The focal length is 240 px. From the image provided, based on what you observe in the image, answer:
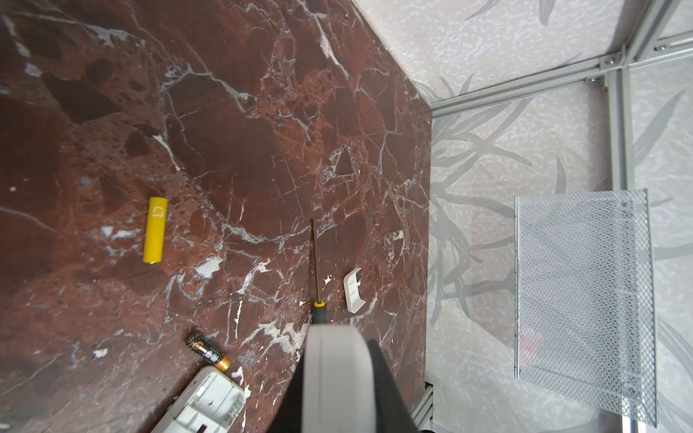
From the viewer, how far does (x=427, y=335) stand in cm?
69.0

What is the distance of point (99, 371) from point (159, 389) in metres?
0.042

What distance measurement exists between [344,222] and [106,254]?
0.254 m

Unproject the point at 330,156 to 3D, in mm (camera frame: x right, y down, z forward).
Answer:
(-21, -76, 333)

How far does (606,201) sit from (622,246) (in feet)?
0.288

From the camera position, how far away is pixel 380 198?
44.6 centimetres

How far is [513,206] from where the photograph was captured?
1.956 ft

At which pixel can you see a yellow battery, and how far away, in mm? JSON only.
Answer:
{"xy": [154, 230], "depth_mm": 171}

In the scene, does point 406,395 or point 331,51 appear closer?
point 331,51

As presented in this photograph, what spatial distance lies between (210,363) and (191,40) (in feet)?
0.819

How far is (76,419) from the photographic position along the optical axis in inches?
5.79

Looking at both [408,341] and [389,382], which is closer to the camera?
[389,382]

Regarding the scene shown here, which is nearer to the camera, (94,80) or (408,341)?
(94,80)

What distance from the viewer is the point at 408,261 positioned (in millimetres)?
547

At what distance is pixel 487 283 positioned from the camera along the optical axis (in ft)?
2.015

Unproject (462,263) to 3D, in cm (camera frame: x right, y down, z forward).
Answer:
(31.5, 12.0, 65.1)

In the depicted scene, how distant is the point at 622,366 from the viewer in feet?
1.434

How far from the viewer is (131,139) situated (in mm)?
167
